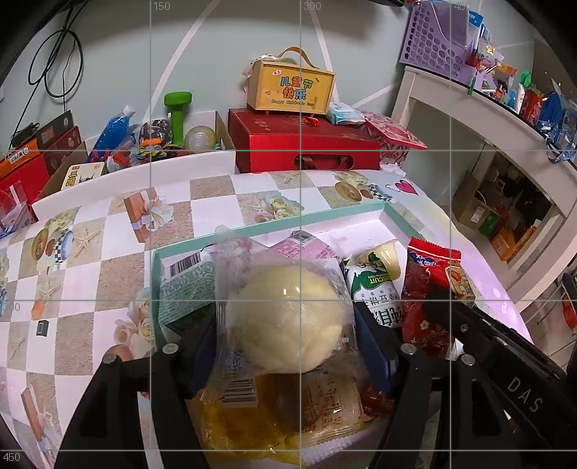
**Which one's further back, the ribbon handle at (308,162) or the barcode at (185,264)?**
the ribbon handle

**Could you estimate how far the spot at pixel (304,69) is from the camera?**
409 mm

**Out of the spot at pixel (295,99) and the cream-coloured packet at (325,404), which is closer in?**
the cream-coloured packet at (325,404)

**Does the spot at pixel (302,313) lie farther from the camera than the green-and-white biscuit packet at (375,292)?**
nope

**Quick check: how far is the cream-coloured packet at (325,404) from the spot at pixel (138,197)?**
315 mm

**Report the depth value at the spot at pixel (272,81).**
415 mm

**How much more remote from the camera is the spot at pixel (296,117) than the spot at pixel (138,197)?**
243 mm

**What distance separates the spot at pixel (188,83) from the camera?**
416 mm

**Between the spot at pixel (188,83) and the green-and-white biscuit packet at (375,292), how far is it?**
621 mm

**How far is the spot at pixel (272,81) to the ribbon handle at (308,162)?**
232 mm

